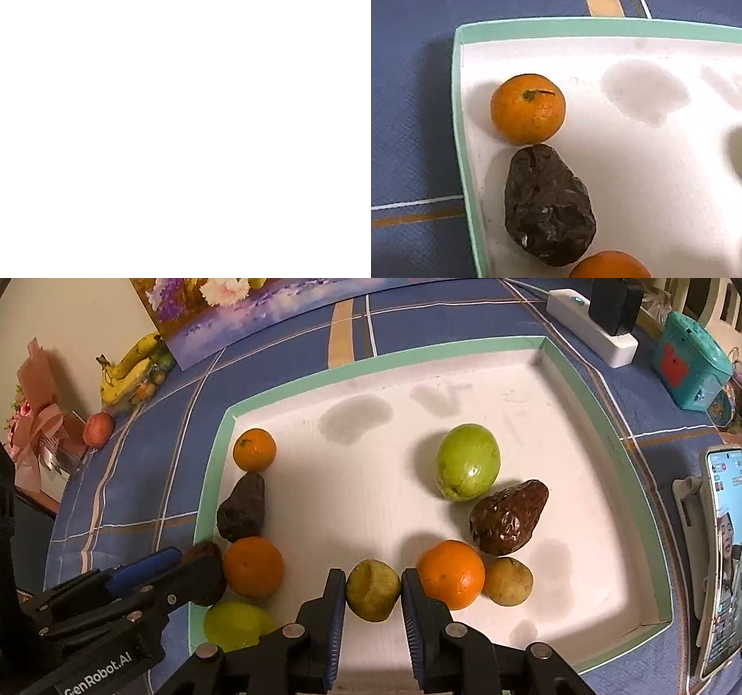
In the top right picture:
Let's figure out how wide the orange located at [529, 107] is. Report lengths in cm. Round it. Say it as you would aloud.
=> Four centimetres
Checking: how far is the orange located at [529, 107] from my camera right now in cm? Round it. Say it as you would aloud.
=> Seventeen centimetres
